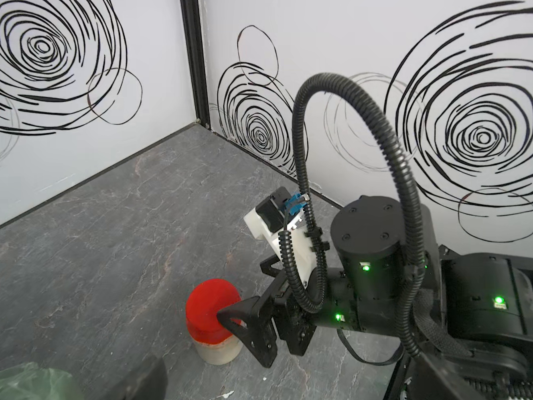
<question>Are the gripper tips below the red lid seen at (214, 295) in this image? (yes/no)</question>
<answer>Yes.</answer>
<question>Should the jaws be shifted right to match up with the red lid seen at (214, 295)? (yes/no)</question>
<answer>no</answer>
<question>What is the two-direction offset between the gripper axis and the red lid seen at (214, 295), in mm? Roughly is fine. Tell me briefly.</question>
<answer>Move 92 millimeters left and 151 millimeters down.</answer>
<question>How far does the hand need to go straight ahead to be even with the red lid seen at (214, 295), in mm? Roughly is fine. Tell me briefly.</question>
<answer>About 194 millimeters, forward only.</answer>
